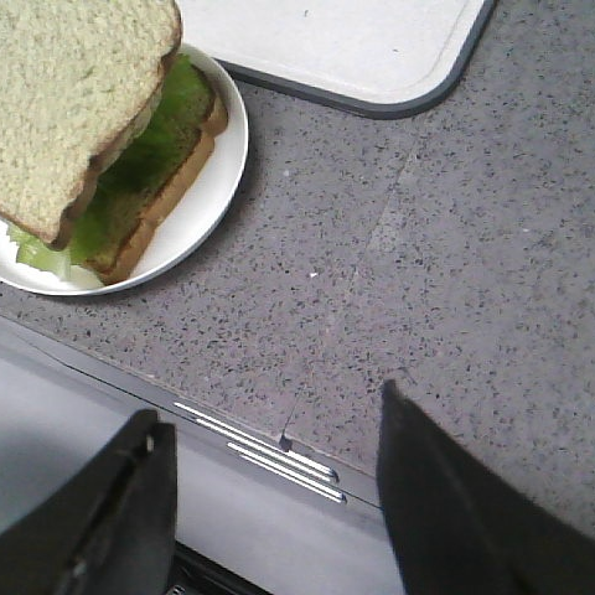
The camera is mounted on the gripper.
### What is the fingertip distance to the bread at pixel (x=21, y=110)? Reply in plain English.
The gap from the gripper tips to the bread at pixel (x=21, y=110) is around 236 millimeters.

### How far do the fingertips need to slide left or right to match up with the plate at pixel (x=197, y=213)? Reply in plain English.
Measured left/right from the fingertips, the plate at pixel (x=197, y=213) sits 41 millimeters to the left.

